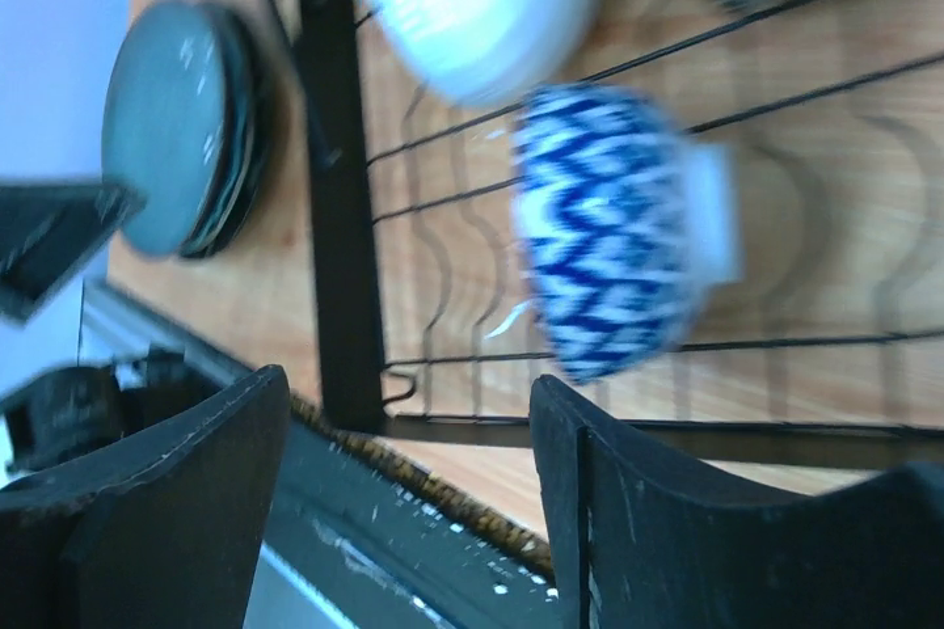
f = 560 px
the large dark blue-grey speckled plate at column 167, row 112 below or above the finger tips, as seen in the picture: Above.
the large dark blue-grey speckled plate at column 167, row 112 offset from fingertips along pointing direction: 0.361 m.
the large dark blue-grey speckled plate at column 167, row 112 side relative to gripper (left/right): Left.
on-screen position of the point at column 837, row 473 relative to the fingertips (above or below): Below.
